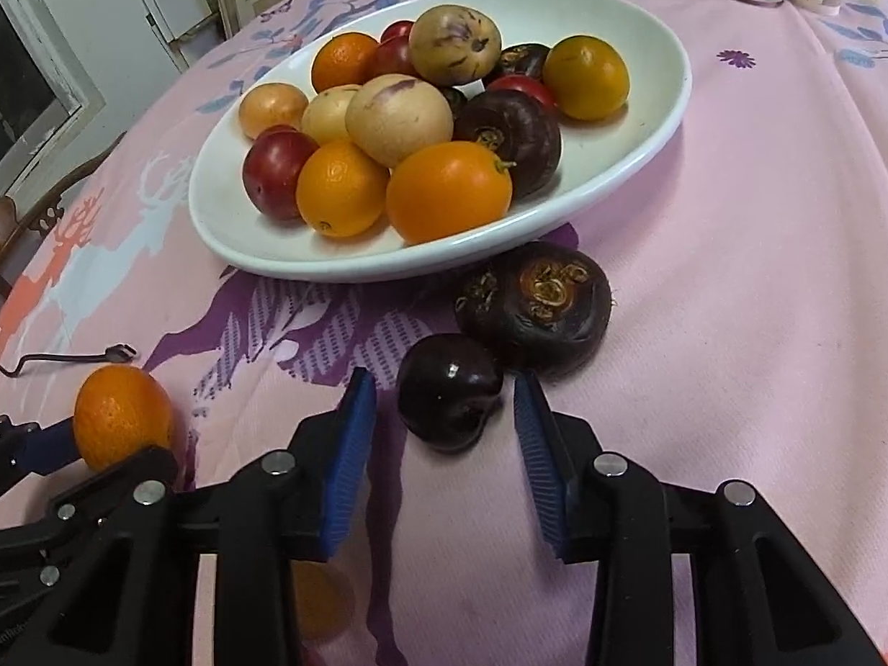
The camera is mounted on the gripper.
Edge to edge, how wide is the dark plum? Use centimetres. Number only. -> 3
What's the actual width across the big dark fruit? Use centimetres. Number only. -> 4
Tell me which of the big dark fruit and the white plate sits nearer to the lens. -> big dark fruit
